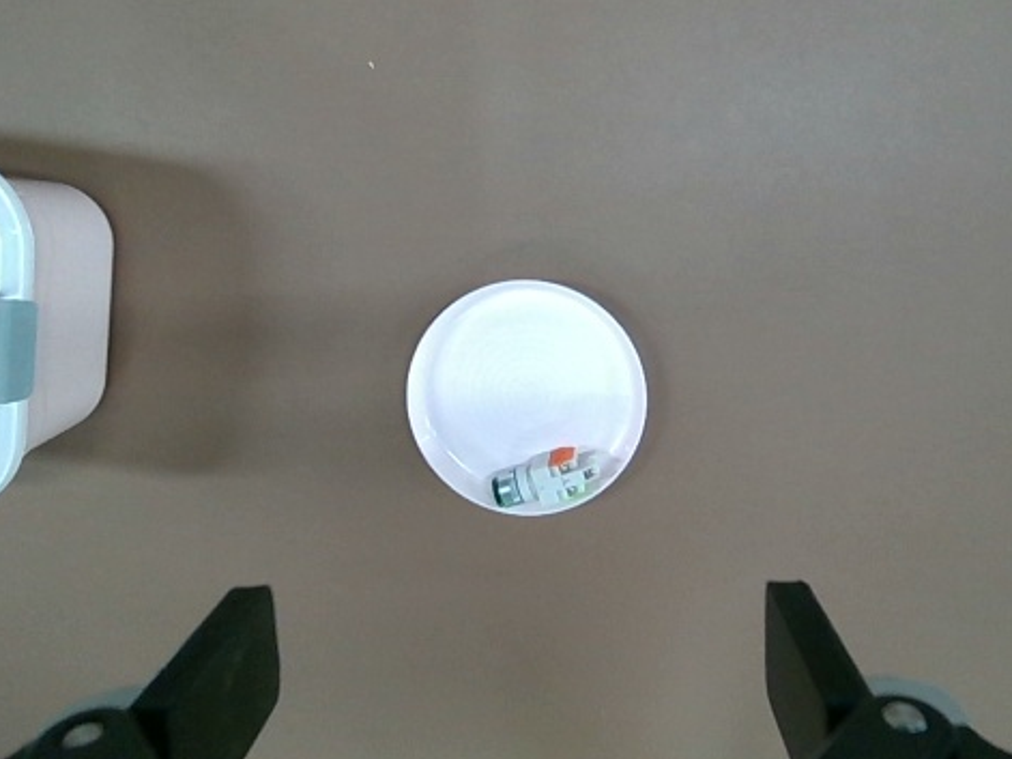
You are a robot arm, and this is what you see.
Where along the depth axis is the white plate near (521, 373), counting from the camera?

64.8 centimeters

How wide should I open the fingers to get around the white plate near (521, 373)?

18.4 centimeters

